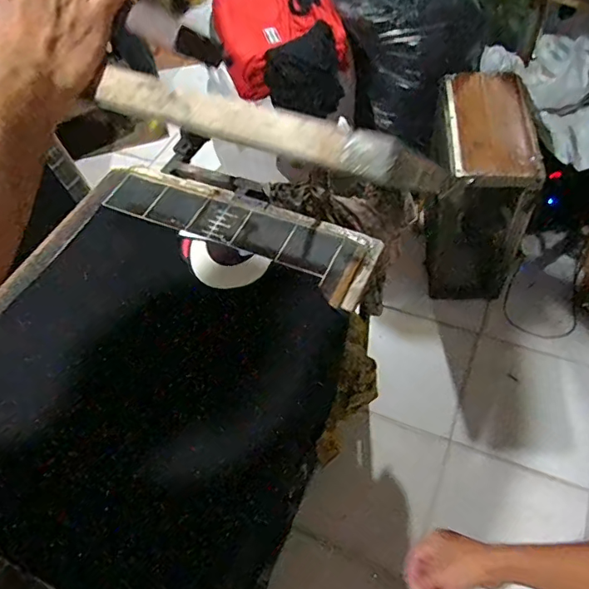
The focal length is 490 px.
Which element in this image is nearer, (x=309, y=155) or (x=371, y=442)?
(x=309, y=155)

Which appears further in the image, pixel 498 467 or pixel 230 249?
pixel 498 467

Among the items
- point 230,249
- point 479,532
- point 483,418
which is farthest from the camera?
point 483,418

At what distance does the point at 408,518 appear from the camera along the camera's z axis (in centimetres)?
135.9

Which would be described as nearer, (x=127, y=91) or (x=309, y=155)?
(x=309, y=155)

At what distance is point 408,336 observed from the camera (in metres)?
1.636

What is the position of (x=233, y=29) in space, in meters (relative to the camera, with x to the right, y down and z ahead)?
(-0.206, -0.903, 1.736)

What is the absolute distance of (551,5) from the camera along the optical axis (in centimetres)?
156.7

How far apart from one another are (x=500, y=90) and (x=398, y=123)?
36.4 centimetres

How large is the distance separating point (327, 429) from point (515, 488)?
57.7 cm

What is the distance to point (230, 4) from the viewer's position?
176.8 cm

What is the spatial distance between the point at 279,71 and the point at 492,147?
2.232ft

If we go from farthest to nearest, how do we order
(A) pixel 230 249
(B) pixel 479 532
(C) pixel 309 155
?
(B) pixel 479 532, (A) pixel 230 249, (C) pixel 309 155

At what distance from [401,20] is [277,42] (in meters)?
0.409

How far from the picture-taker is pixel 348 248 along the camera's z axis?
93.3 centimetres

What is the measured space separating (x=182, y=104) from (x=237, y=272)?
522 mm

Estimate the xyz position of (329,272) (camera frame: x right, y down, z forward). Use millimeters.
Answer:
(65, -40, 908)

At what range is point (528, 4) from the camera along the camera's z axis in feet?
5.312

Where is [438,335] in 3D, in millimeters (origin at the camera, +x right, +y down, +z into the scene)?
(499, 143, 1655)

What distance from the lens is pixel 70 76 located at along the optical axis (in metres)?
0.438

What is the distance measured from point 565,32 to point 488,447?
4.573 feet

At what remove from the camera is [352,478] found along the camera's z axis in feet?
4.578

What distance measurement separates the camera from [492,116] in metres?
1.446
